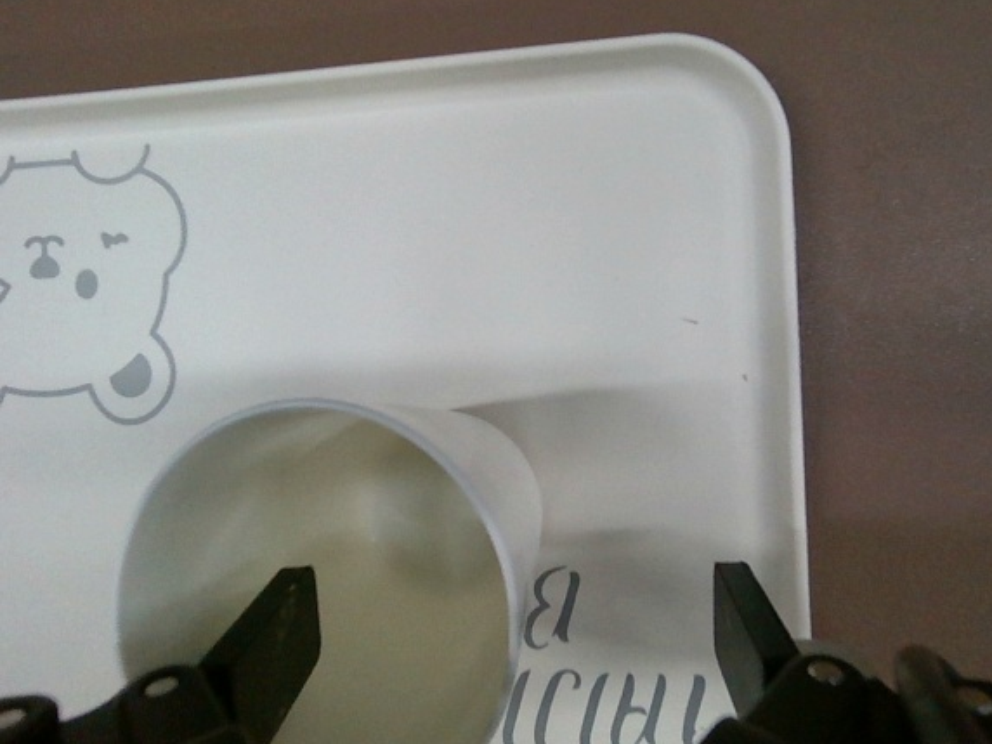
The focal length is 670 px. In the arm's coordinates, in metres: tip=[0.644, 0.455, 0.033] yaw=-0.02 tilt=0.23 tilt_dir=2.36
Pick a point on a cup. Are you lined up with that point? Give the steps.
Cup: at (410, 505)
Going straight down, the gripper lands at: (515, 573)
Offset right in the picture ≈ -0.037 m
Offset up in the picture ≈ 0.010 m
Picture right, in the arm's axes = (cos(yaw), sin(yaw)) = (cos(-0.02), sin(-0.02)) = (1.000, -0.020)
Picture up, in the arm's axes = (-sin(yaw), cos(yaw)) = (0.020, 1.000)
Move = offset right × picture right + offset up × picture up = -0.037 × (1.000, -0.020) + 0.010 × (0.020, 1.000) = (-0.037, 0.011) m
New position = tip + move = (0.644, 0.455) + (-0.037, 0.011) = (0.607, 0.466) m
Distance to move = √((-0.037)² + 0.011²) = 0.039 m
Lined up (within 0.02 m)? 0.039 ≥ 0.02, so no
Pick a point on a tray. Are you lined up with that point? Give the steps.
Tray: at (538, 240)
Going straight down, the gripper lands at: (515, 573)
Offset right in the picture ≈ 0.001 m
Offset up in the picture ≈ 0.087 m
Picture right, in the arm's axes = (cos(yaw), sin(yaw)) = (cos(-0.02), sin(-0.02)) = (1.000, -0.020)
Picture up, in the arm's axes = (-sin(yaw), cos(yaw)) = (0.020, 1.000)
Move = offset right × picture right + offset up × picture up = 0.001 × (1.000, -0.020) + 0.087 × (0.020, 1.000) = (0.003, 0.087) m
New position = tip + move = (0.644, 0.455) + (0.003, 0.087) = (0.647, 0.542) m
Distance to move = √(0.003² + 0.087²) = 0.087 m
Lined up (within 0.02 m)? 0.087 ≥ 0.02, so no
